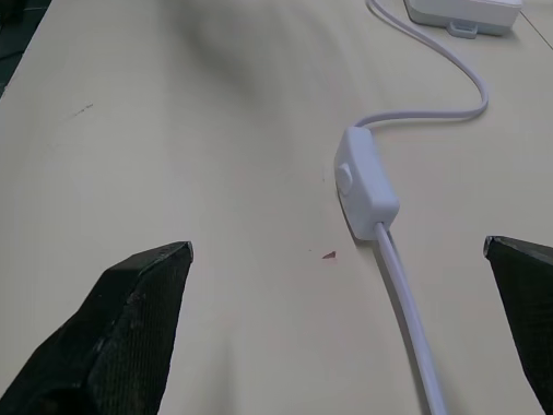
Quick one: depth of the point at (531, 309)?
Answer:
8.0 centimeters
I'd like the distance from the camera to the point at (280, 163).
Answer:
22.6 centimeters
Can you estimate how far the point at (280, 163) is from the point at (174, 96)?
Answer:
7.7 centimeters
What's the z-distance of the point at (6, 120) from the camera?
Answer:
22.6 centimeters
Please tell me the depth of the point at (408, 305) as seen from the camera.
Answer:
16.9 centimeters
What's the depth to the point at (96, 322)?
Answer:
6.6 centimeters
